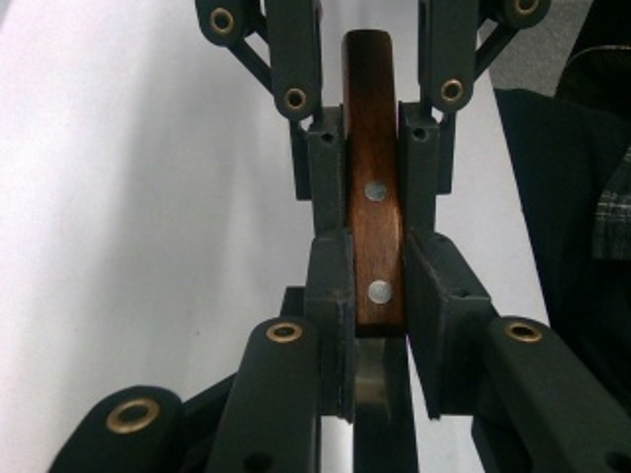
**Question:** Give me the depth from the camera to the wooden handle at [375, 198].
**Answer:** 3.6in

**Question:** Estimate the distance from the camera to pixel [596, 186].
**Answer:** 10.3in

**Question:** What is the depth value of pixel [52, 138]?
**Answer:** 7.4in

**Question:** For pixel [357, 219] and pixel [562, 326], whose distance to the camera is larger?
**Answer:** Pixel [562, 326]

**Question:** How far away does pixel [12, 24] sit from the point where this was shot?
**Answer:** 8.4in

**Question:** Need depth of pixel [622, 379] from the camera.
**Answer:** 9.0in

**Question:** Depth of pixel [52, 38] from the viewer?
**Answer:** 8.3in

